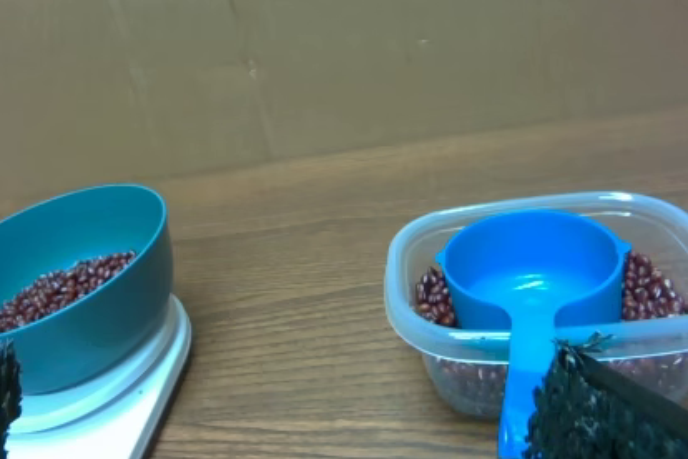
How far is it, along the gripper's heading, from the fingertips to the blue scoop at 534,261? approx. 17.7 centimeters
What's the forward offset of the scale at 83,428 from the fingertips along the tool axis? approx. 14.8 centimeters
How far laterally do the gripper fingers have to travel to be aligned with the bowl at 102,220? 14.5 centimeters to the left
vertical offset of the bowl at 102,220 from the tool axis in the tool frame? 13.5 centimeters down
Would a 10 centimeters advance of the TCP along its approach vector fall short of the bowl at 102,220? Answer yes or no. yes
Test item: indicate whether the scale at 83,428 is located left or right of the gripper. left
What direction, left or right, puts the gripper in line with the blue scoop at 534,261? right
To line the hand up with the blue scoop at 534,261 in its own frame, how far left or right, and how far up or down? 13.5 centimeters to the right, 9.3 centimeters down
